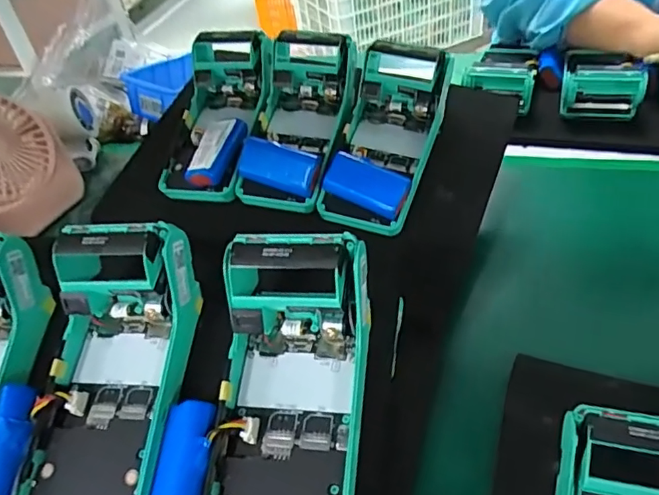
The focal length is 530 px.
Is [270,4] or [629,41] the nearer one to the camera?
[629,41]

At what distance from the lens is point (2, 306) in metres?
0.333

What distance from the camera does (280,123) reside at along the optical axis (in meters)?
0.504

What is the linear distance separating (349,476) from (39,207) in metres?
0.435

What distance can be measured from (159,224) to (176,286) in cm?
3.7

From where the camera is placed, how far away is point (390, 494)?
0.954ft

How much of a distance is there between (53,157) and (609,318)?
0.896 m

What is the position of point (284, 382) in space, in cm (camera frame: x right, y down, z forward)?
(-2.5, 7.7, 30.2)

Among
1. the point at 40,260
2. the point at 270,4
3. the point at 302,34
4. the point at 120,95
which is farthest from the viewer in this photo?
the point at 270,4

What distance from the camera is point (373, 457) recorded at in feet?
0.942

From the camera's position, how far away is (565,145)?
60.1 centimetres

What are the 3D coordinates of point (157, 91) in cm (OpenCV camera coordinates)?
(-22.6, -20.4, 69.5)

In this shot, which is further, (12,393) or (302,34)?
(302,34)

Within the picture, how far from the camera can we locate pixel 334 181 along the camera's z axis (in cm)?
43.2

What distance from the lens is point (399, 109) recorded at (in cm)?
47.2

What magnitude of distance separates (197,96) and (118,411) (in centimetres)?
32.1

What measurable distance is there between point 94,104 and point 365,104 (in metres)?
0.378

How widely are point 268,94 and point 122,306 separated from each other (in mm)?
258

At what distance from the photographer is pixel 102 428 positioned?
11.98 inches

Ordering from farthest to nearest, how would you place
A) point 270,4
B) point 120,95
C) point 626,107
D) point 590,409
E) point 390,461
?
point 270,4, point 120,95, point 626,107, point 390,461, point 590,409

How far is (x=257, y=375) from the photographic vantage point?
12.11 inches

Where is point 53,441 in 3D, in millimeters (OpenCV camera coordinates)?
(-157, 110, 301)
